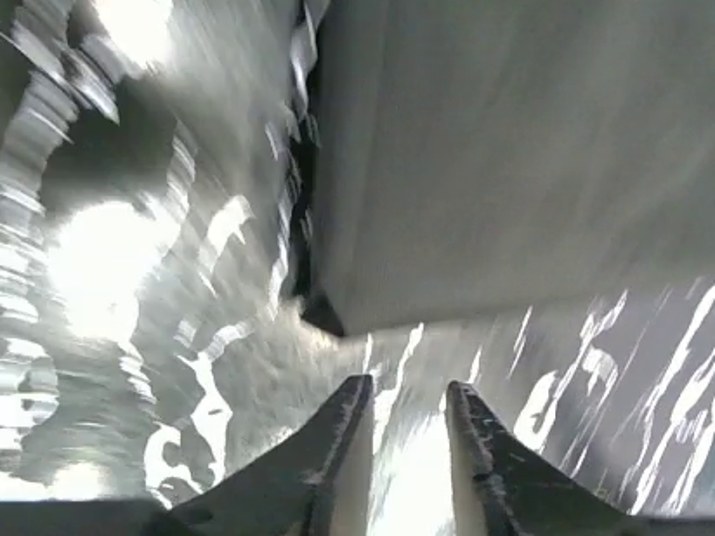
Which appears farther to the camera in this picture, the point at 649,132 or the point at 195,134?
the point at 649,132

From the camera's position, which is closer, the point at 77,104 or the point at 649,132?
the point at 77,104

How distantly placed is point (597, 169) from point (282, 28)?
136mm

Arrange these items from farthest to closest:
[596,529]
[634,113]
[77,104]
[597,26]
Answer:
[634,113]
[597,26]
[77,104]
[596,529]

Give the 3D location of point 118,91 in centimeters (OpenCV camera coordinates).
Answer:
(-5.5, -4.1, 16.5)

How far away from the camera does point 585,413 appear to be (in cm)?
32.9

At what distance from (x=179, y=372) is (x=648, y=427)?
28.0 centimetres

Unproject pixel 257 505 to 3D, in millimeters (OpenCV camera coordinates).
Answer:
(-11, 27, 76)

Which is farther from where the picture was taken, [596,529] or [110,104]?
[110,104]

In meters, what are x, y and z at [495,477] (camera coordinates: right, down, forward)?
(0.018, 0.027, 0.086)

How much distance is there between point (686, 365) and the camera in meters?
0.358

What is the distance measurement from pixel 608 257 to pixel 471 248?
0.077 m

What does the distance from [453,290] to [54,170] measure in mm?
136

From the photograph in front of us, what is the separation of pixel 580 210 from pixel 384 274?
0.088m

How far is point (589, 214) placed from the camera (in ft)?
0.862

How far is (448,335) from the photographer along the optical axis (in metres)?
0.256

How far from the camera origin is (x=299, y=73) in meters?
0.183

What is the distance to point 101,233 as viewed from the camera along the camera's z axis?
178mm

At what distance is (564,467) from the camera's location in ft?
1.131

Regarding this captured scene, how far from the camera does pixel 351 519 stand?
9.9 cm

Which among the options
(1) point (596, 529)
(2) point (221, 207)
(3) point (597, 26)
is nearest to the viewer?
(1) point (596, 529)

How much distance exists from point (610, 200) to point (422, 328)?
0.306 ft

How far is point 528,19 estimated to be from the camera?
0.208 meters
